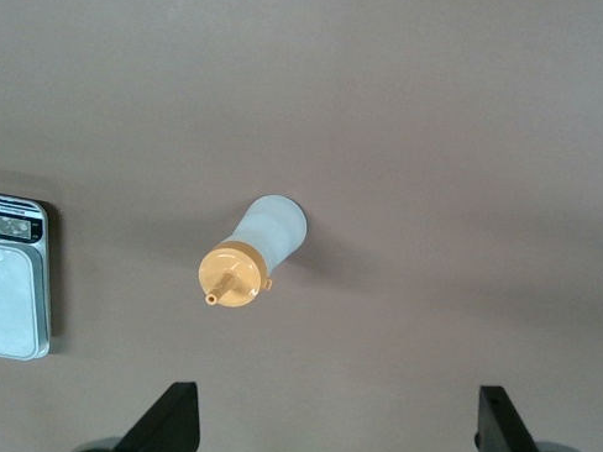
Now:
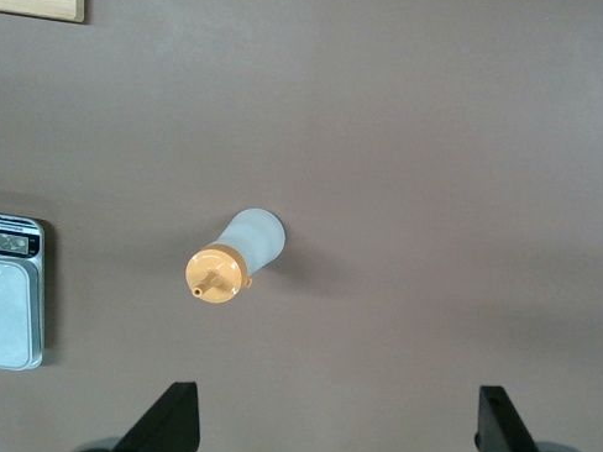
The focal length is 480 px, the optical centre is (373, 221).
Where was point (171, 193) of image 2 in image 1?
[182, 176]
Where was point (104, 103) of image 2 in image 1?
[108, 74]
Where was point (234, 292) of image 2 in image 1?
[252, 294]
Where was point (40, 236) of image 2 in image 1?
[43, 220]
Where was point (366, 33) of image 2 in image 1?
out of view
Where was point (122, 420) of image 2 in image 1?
[134, 411]
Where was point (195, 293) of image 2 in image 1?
[209, 300]
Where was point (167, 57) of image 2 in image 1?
[177, 23]
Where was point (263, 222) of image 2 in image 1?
[284, 212]
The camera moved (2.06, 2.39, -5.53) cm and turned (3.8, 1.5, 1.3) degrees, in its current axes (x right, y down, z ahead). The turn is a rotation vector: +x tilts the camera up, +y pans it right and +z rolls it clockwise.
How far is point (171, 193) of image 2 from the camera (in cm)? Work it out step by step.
In image 1: (182, 176)
Lens distortion: small
Corrected for the turn = (182, 176) rotated by (-3.8, -1.5, -1.3) degrees = (167, 212)
Disparity in y = 212 − 193 = 19 px
Pixels from centre = 212 − 221 = -9 px
Depth = (focal length × move down − pixels from centre × move ahead) ÷ disparity = (480 × 2.39 − (-9) × (-5.53)) ÷ 19 = (1147.2 − 49.77) ÷ 19 = 1097.43 ÷ 19 = 57.8 cm
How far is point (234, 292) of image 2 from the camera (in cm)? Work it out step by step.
In image 1: (252, 294)
Lens distortion: small
Corrected for the turn = (252, 294) rotated by (-3.8, -1.5, -1.3) degrees = (239, 331)
Disparity in y = 331 − 292 = 39 px
Pixels from centre = 331 − 221 = 110 px
Depth = (focal length × move down − pixels from centre × move ahead) ÷ disparity = (480 × 2.39 − 110 × (-5.53)) ÷ 39 = (1147.2 − (-608.3)) ÷ 39 = 1755.5 ÷ 39 = 45.0 cm
